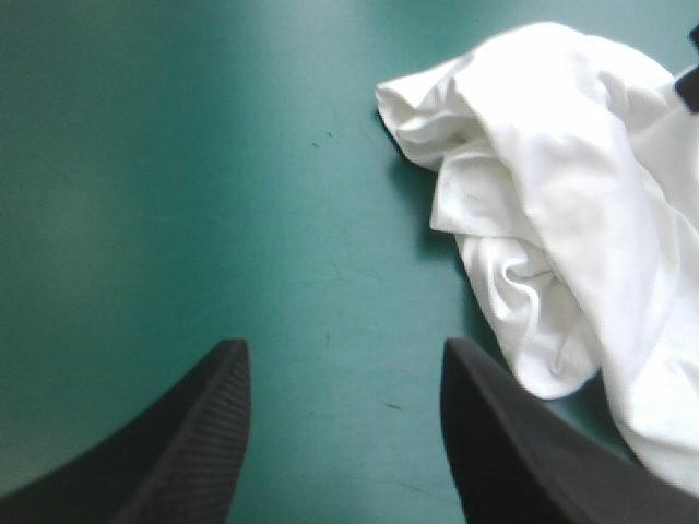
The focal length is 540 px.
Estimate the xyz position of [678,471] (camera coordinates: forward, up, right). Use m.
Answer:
(0.270, -0.117, 0.165)

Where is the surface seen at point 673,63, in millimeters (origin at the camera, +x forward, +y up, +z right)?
(419, 132, 252)

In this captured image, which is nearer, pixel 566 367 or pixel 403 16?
pixel 566 367

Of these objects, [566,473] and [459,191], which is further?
[459,191]

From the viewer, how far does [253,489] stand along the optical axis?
0.252 metres

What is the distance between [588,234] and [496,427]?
22.3cm

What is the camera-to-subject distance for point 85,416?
10.28 inches

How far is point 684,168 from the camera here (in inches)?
13.70

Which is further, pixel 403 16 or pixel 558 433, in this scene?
pixel 403 16

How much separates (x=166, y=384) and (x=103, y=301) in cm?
5.8

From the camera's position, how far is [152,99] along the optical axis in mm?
362

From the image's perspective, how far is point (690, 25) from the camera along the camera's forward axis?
44.4 cm

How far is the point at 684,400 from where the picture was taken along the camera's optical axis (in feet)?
0.924

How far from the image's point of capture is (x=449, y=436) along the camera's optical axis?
4.41 inches

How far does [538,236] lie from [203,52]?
26.2 centimetres

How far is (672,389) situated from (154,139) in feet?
1.081

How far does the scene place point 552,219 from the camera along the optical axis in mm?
284
